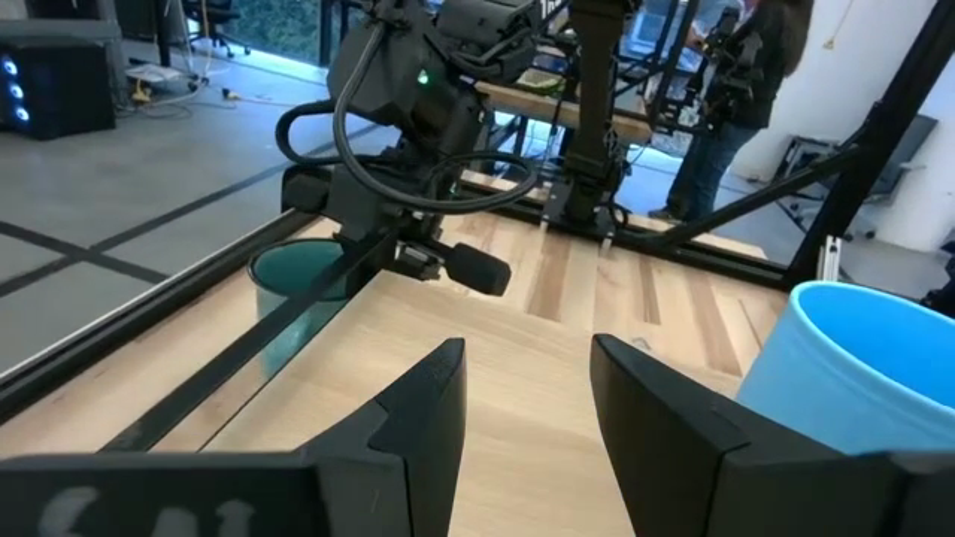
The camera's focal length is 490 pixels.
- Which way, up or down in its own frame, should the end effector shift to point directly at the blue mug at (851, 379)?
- down
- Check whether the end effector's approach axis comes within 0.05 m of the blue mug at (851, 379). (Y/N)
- N
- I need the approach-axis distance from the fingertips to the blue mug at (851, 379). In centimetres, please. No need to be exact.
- 3 cm
